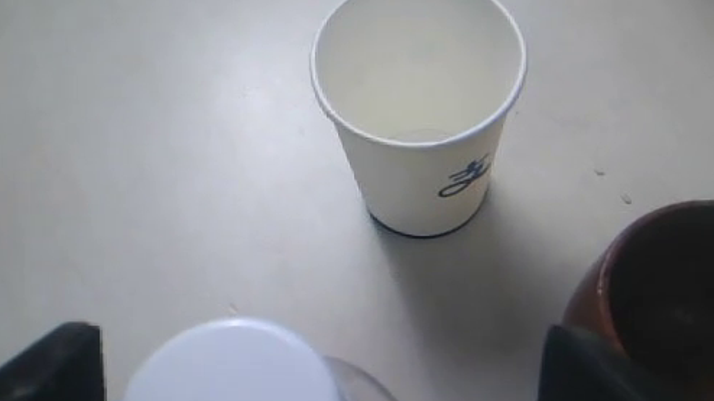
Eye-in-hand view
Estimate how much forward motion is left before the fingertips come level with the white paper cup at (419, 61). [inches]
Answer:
7.4 in
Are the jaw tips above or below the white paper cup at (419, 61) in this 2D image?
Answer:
below
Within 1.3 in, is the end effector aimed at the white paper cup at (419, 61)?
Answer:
no
